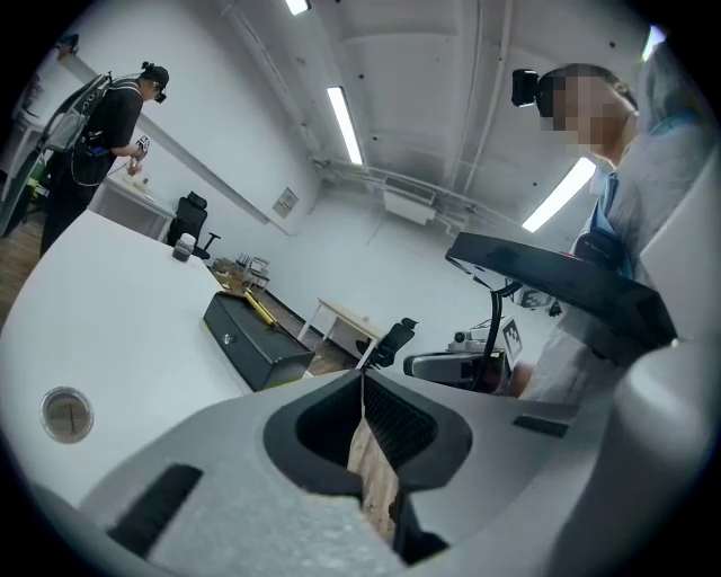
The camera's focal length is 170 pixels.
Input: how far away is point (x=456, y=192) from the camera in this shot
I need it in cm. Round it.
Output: 249cm
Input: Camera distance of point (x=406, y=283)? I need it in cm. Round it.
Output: 304cm
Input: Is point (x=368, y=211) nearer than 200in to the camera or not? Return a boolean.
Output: true
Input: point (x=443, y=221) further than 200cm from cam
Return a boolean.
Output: true
